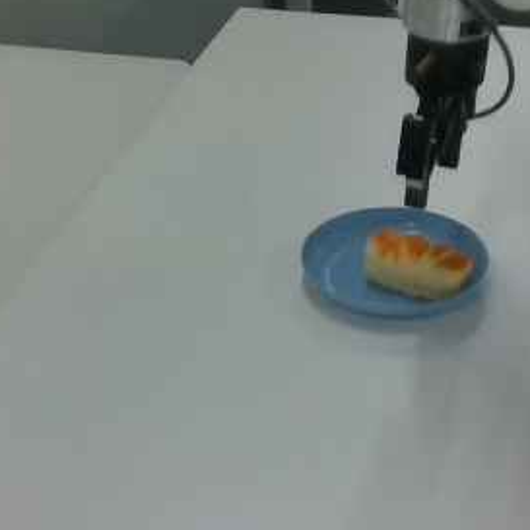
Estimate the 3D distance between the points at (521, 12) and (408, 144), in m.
0.20
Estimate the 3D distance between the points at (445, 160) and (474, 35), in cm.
18.6
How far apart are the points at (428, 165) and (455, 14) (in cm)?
14.8
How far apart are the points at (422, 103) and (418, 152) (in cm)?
4.8
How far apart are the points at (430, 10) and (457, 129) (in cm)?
17.3
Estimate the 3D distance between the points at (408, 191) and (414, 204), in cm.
1.6
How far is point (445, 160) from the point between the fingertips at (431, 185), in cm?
4.4
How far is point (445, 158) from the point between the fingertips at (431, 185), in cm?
4.4
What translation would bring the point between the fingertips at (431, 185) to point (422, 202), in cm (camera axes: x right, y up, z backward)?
-1.9, -2.2, 4.2
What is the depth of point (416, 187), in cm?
114.4
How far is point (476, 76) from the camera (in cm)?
109.8
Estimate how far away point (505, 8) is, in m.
0.94
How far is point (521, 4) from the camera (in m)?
0.93
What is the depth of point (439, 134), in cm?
112.8
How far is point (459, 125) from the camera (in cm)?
118.3
